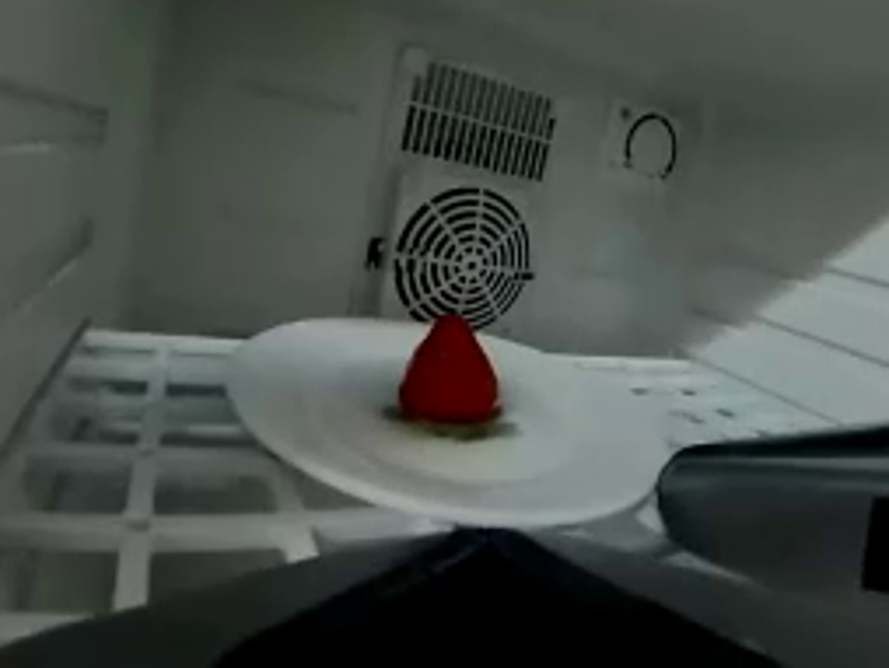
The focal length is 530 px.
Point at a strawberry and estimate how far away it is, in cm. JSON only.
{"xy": [453, 382], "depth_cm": 16.9}
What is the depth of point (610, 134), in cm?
30.8
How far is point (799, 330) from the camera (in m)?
0.28
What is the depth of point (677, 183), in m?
0.34
